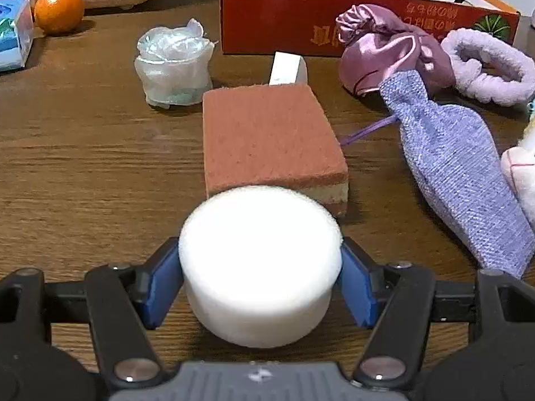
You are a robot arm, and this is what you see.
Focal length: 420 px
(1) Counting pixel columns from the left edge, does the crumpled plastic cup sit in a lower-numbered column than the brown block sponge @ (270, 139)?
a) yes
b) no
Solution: a) yes
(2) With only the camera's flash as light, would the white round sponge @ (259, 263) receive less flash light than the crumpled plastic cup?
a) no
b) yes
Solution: a) no
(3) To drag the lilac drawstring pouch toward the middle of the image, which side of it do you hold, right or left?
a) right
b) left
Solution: b) left
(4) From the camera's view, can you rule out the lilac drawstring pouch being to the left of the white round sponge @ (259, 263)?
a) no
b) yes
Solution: b) yes
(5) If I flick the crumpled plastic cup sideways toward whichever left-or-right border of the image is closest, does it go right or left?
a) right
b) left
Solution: b) left
